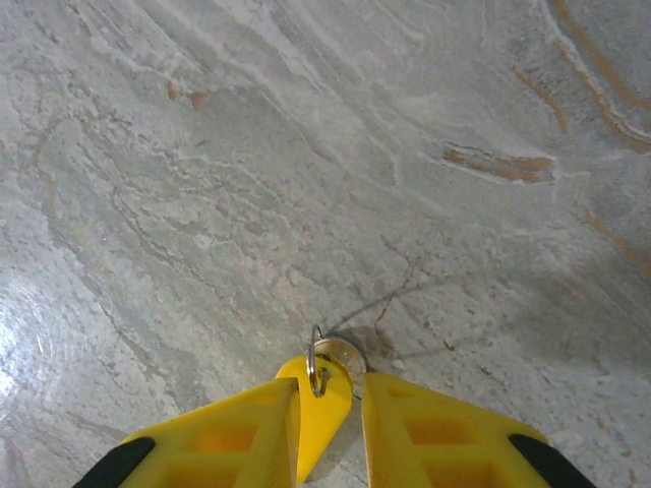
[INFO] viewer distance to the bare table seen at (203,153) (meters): 0.11
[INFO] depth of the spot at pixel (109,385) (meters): 0.13
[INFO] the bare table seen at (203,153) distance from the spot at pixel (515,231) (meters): 0.08
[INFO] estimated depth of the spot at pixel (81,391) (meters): 0.13
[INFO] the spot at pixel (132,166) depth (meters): 0.11
